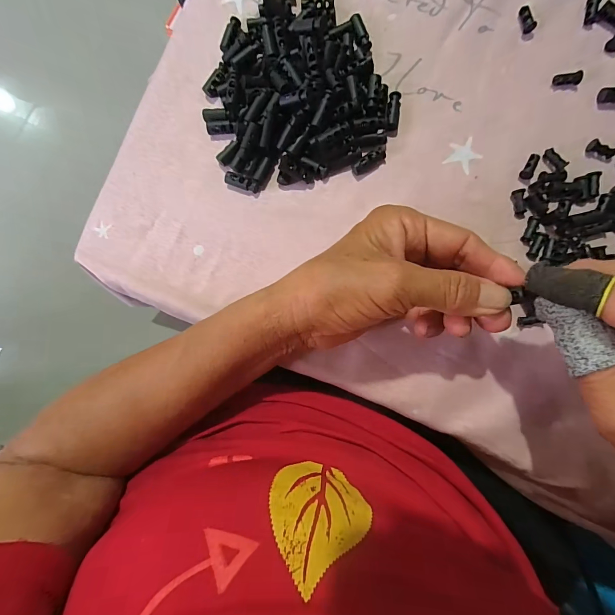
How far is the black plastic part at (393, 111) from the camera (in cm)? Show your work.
Edge pixels: (395, 90), (391, 137)
Physical size ≈ 3.3 cm
Apparent size = √((395 - 391)² + (137 - 90)²) = 47 px
Focal length ≈ 330 px
Depth = focal length × physical size / apparent size = 330 × 3.3 / 47 = 23.2 cm
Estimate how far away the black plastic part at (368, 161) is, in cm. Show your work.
Edge pixels: (352, 171), (386, 153)
Physical size ≈ 2.7 cm
Apparent size = √((386 - 352)² + (171 - 153)²) = 38 px
Depth = focal length × physical size / apparent size = 330 × 2.7 / 38 = 23.4 cm
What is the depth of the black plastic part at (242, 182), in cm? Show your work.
Edge pixels: (224, 177), (260, 189)
Physical size ≈ 2.8 cm
Apparent size = √((260 - 224)² + (189 - 177)²) = 38 px
Depth = focal length × physical size / apparent size = 330 × 2.8 / 38 = 24.3 cm
